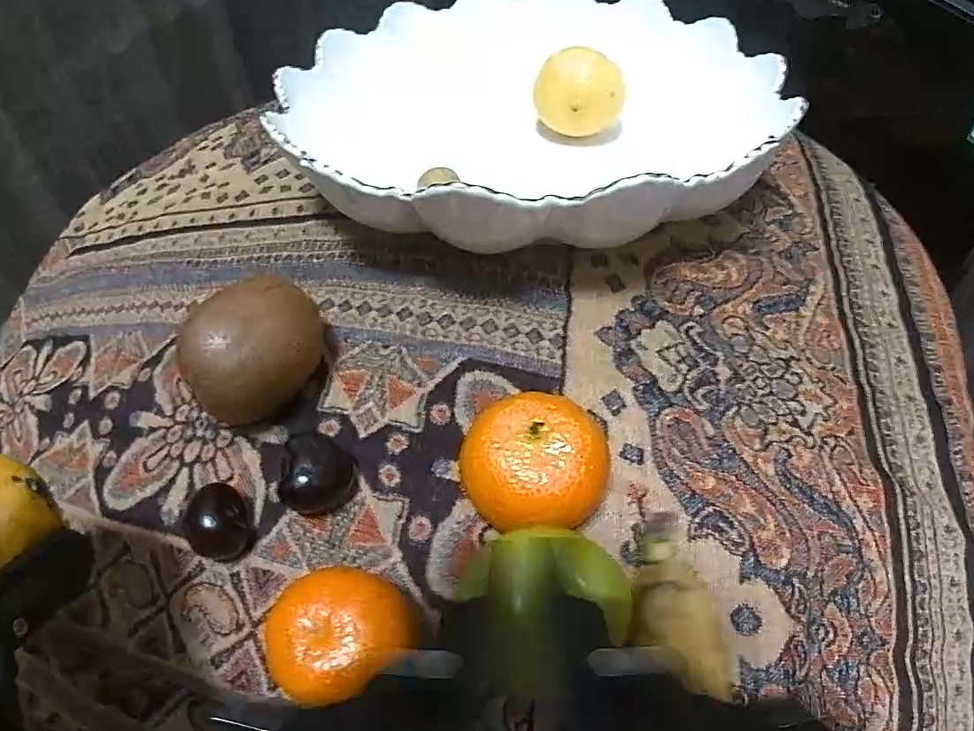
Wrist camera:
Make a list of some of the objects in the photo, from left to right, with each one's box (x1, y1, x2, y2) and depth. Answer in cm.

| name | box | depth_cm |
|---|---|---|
| brown kiwi | [176, 274, 323, 425] | 18.1 |
| dark red cherry | [182, 482, 255, 561] | 16.6 |
| dark red cherry | [276, 432, 357, 515] | 17.5 |
| yellow round fruit | [533, 46, 625, 138] | 25.3 |
| ginger root | [630, 514, 732, 701] | 14.2 |

